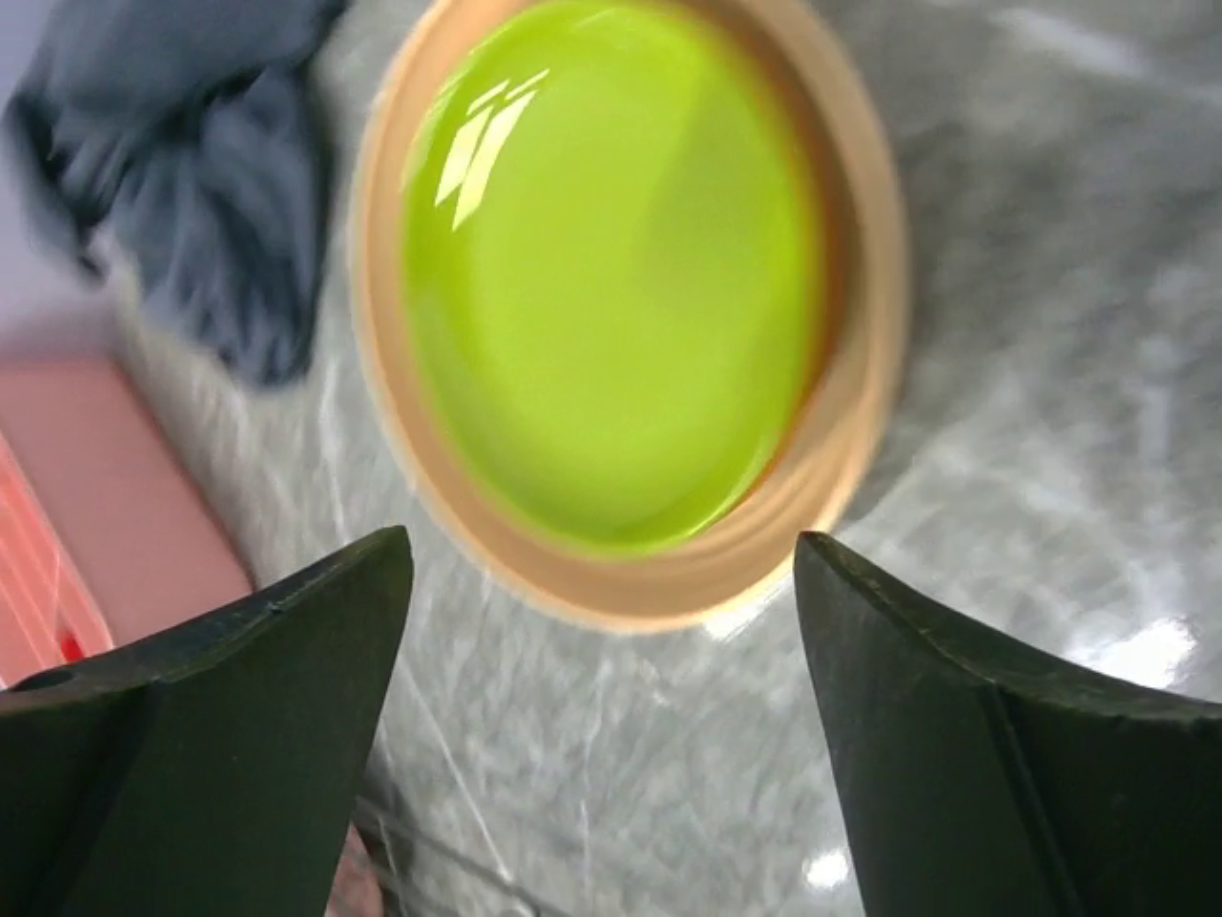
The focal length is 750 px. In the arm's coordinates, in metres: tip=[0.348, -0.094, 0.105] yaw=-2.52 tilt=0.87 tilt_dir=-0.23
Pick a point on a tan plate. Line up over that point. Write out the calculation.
Tan plate: pixel (640, 577)
Spot straight below the gripper: (743, 481)
Error right in the image ≈ -0.044 m
Error up in the image ≈ -0.045 m
Image right, in the arm's axes = (cos(yaw), sin(yaw)) = (cos(-2.52), sin(-2.52)) = (-0.813, -0.582)
Image up, in the arm's axes = (-sin(yaw), cos(yaw)) = (0.582, -0.813)
Move = error right × image right + error up × image up = -0.044 × (-0.813, -0.582) + (-0.045) × (0.582, -0.813) = (0.010, 0.062) m
Goal = tip + move = (0.348, -0.094) + (0.010, 0.062) = (0.358, -0.032) m
Distance to move = √(0.010² + 0.062²) = 0.063 m
Lined up to begin with (within 0.02 m)? 0.063 ≥ 0.02, so no
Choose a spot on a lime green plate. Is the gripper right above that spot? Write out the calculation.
Lime green plate: pixel (611, 268)
Spot straight below the gripper: (743, 481)
Error right in the image ≈ -0.044 m
Error up in the image ≈ 0.052 m
Image right, in the arm's axes = (cos(yaw), sin(yaw)) = (cos(-2.52), sin(-2.52)) = (-0.813, -0.582)
Image up, in the arm's axes = (-sin(yaw), cos(yaw)) = (0.582, -0.813)
Move = error right × image right + error up × image up = -0.044 × (-0.813, -0.582) + 0.052 × (0.582, -0.813) = (0.066, -0.017) m
Goal = tip + move = (0.348, -0.094) + (0.066, -0.017) = (0.414, -0.111) m
Distance to move = √(0.066² + (-0.017)²) = 0.068 m
Lined up (within 0.02 m)? 0.068 ≥ 0.02, so no
